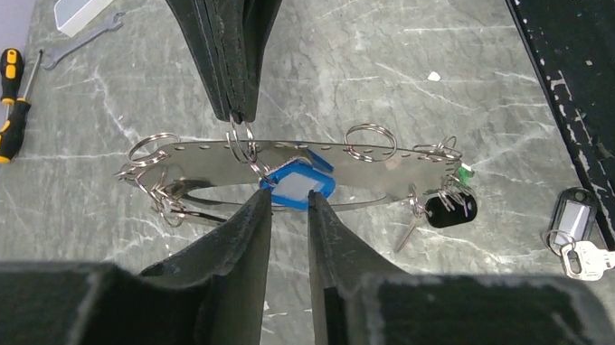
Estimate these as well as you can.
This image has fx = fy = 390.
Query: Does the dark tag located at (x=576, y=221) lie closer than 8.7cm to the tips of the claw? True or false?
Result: false
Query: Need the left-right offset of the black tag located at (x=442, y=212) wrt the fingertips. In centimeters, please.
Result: 10.9cm right
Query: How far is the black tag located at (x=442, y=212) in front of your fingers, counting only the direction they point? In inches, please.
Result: around 2.8in
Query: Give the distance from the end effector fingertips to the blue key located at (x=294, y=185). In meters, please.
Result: around 0.015m
